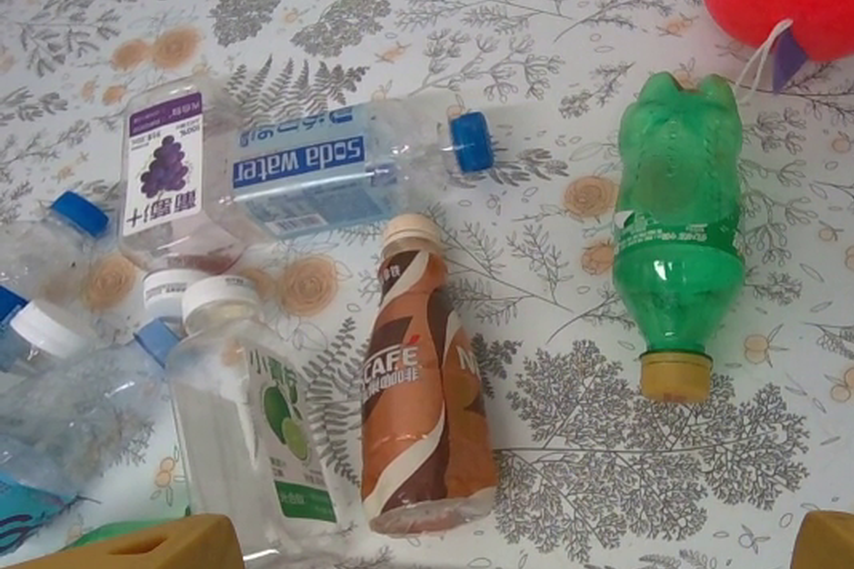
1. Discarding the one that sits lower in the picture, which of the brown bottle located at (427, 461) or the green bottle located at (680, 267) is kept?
The green bottle.
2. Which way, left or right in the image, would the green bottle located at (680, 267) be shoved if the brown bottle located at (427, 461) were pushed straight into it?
Right.
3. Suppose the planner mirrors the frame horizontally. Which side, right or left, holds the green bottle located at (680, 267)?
Left.
